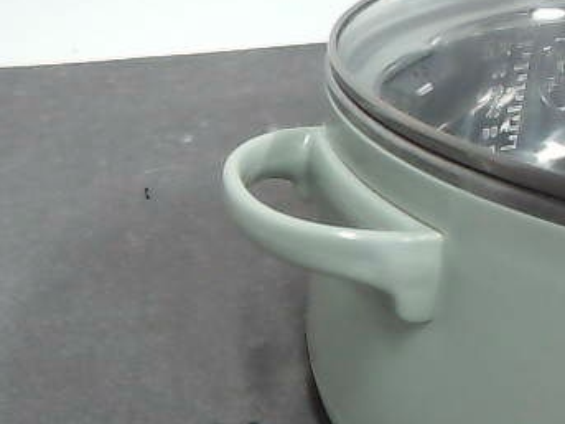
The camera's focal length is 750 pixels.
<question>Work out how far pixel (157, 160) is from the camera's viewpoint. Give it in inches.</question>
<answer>20.4</answer>
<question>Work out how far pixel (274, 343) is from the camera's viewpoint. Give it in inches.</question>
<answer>13.3</answer>
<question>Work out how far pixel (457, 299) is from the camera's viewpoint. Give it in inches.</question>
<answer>6.9</answer>
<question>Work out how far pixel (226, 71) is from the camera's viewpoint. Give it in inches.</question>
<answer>27.0</answer>
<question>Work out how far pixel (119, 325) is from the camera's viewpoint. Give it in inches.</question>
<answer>13.9</answer>
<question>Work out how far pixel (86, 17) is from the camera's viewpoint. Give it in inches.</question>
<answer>27.3</answer>
